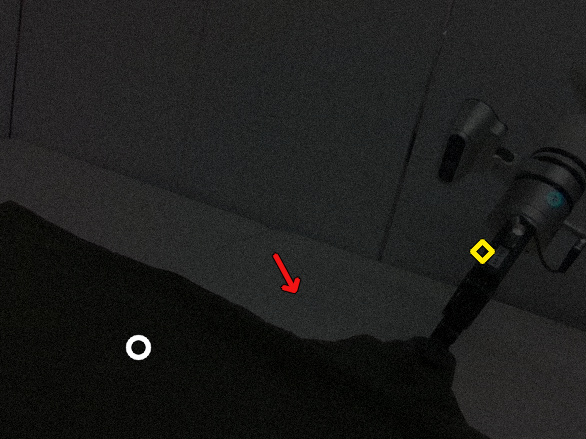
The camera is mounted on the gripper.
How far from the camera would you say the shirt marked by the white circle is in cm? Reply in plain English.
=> Measured from the camera, the shirt marked by the white circle is 44.3 cm away.
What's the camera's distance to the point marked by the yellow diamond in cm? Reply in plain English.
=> The camera sees the point marked by the yellow diamond at a depth of 75.6 cm.
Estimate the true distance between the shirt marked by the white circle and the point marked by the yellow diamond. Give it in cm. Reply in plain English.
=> The straight-line distance between the shirt marked by the white circle and the point marked by the yellow diamond is 49.6 cm.
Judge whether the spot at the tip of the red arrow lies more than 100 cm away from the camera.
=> no
